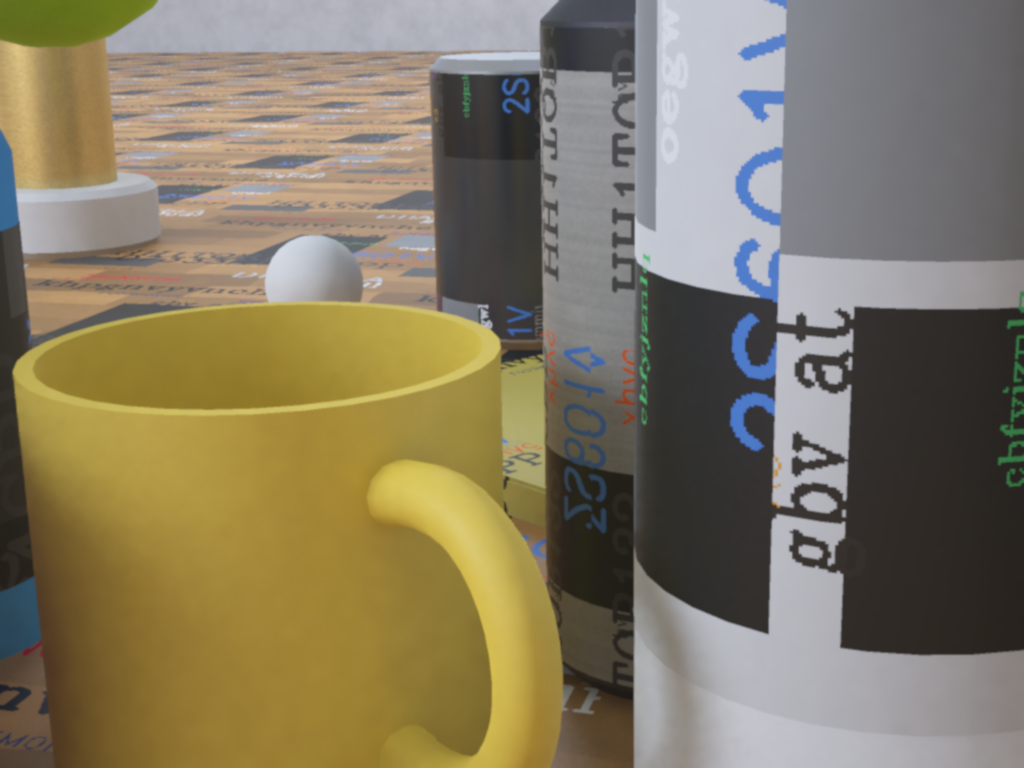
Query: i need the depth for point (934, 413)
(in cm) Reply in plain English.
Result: Its depth is about 18.7 cm.
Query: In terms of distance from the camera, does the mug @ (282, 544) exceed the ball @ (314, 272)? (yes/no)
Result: no
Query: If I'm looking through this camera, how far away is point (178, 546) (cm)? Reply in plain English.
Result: 22.1 cm or so.
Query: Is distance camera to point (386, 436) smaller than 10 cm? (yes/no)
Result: no
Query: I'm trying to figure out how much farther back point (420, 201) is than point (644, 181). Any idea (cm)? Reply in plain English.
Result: by 78.3 cm
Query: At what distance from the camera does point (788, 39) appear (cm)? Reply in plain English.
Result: The depth is 18.2 cm.
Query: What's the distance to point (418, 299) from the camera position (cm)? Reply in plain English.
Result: That's 68.2 cm.
